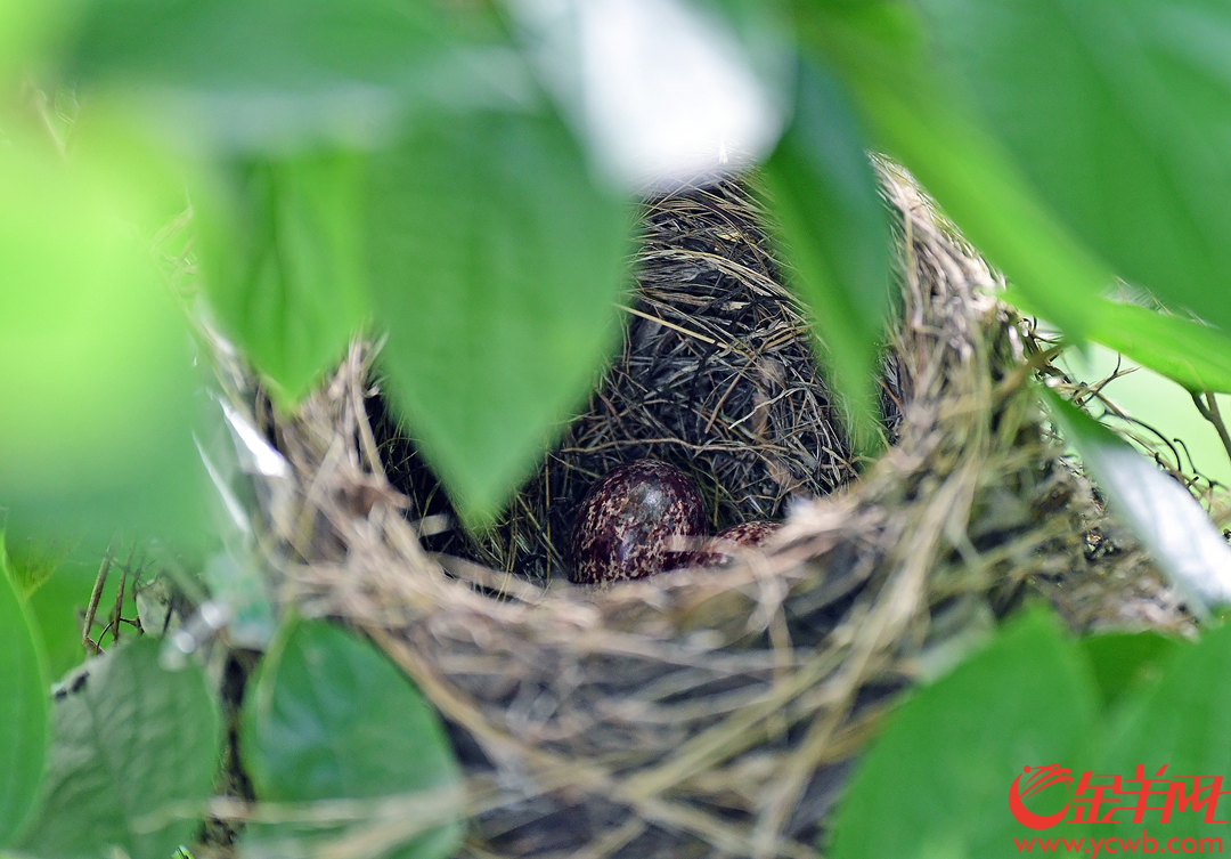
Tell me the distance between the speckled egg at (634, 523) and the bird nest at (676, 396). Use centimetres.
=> 2.9 cm
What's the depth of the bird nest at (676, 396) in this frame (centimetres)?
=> 17.4 cm
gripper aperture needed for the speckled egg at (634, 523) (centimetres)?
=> 1.6 cm
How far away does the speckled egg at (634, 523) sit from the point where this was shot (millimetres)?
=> 152 mm
